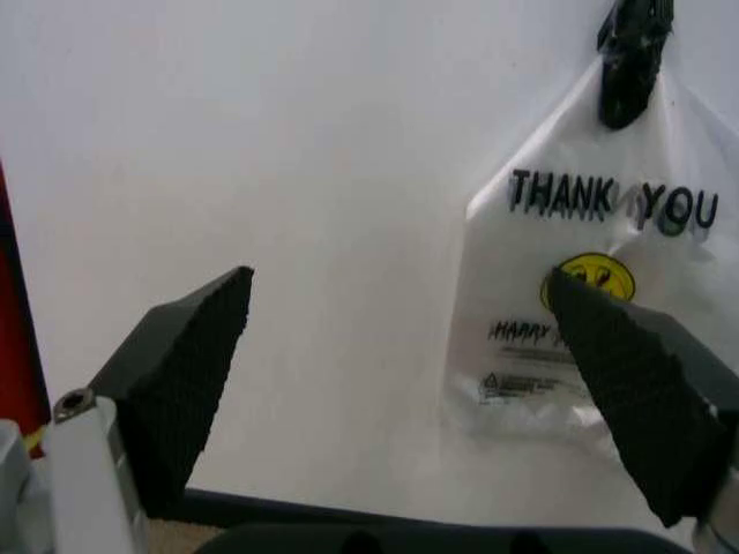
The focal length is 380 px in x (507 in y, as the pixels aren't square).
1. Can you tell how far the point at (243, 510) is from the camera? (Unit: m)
0.599m
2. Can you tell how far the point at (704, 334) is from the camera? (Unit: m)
0.414m
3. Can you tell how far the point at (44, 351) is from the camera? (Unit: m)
0.566m
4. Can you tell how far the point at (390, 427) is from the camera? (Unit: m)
0.548m
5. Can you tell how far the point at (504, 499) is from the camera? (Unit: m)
0.562m
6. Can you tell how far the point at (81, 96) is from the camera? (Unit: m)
0.472m
